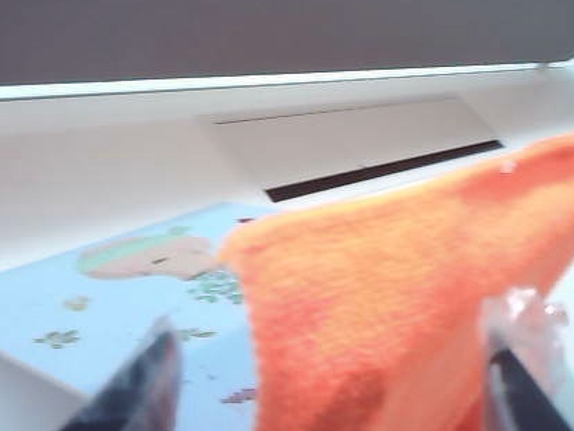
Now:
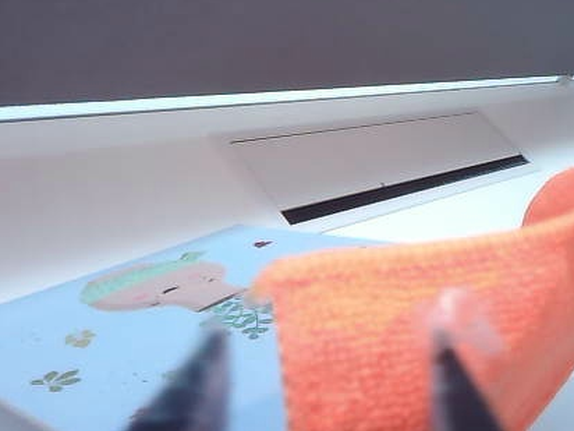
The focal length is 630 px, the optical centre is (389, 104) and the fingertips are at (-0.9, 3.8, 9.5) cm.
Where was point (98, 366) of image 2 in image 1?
[95, 327]
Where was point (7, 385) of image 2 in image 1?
[11, 343]
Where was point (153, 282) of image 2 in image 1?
[143, 254]
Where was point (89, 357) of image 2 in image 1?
[87, 319]
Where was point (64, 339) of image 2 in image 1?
[62, 304]
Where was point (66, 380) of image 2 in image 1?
[66, 338]
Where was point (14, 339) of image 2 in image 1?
[15, 303]
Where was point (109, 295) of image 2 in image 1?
[102, 264]
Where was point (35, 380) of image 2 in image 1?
[37, 338]
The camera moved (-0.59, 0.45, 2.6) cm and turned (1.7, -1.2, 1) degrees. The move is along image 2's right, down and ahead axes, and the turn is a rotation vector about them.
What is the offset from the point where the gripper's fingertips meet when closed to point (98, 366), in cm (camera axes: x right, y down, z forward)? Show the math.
Same point in image 1: (95, 327)
Lens distortion: small
With the camera's turn undone = (95, 327) rotated by (-1.7, 1.2, -1) degrees = (112, 351)
Disparity in y = 351 − 366 = -15 px
Pixels from centre = 351 − 104 = 247 px
Depth = (focal length × move down − pixels from centre × move ahead) ÷ disparity = (630 × 0.45 − 247 × 2.6) ÷ (-15) = (283.5 − 642.2) ÷ (-15) = -358.7 ÷ (-15) = 23.9 cm
Right of the camera = (x − centre x) × depth ÷ focal length = (98 − 389) × 23.9 ÷ 630 = -11.0 cm
Down from the camera = (y − centre y) × depth ÷ focal length = (366 − 104) × 23.9 ÷ 630 = 9.9 cm
Offset = (right, down, depth) − fingertips = (-11.0, 9.9, 23.9) − (-0.9, 3.8, 9.5) = (-10.1, 6.1, 14.4) cm
Between the fingers? no
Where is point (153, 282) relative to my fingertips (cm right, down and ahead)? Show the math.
Same point in image 1: (143, 254)
Lens distortion: small
With the camera's turn undone = (143, 254) rotated by (-1.7, 1.2, -1) degrees = (159, 277)
Disparity in x = 159 − 153 = 6 px, too small to triangulate
Depth ≈ 32.9 cm
Right of the camera ≈ -12.2 cm
Down from the camera ≈ 9.2 cm
Offset = (right, down, depth) − fingertips = (-12.2, 9.2, 32.9) − (-0.9, 3.8, 9.5) = (-11.3, 5.4, 23.4) cm
Between the fingers? no
